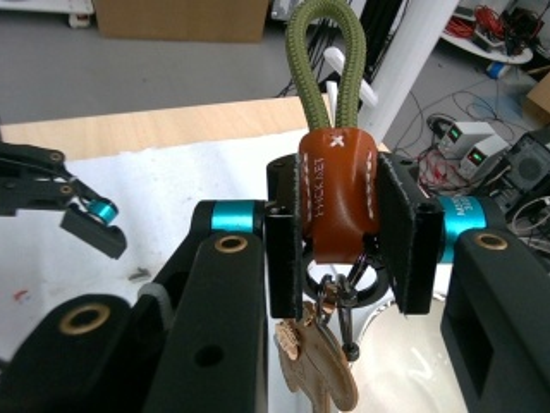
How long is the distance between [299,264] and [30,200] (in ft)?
0.647

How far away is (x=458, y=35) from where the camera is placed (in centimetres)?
229.4

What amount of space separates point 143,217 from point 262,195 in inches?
4.55

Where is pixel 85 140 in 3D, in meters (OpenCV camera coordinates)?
(-0.196, -0.069, 0.404)

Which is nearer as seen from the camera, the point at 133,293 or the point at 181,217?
the point at 133,293

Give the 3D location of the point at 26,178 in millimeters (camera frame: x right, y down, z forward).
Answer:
(-141, -16, 225)

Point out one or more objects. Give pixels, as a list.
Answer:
- keyring (336,195)
- brass-coloured key (315,362)

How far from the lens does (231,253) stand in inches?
2.95

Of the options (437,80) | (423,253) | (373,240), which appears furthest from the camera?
(437,80)

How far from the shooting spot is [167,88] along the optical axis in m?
1.461

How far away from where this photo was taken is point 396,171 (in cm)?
10.0

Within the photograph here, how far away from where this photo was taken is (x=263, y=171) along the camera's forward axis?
413mm

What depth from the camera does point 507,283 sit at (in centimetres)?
6.2

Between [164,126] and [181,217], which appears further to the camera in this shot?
[164,126]

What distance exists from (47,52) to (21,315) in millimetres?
1489

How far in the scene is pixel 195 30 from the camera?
5.490ft

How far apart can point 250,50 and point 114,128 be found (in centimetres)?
150.4

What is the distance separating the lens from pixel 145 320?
0.227 ft
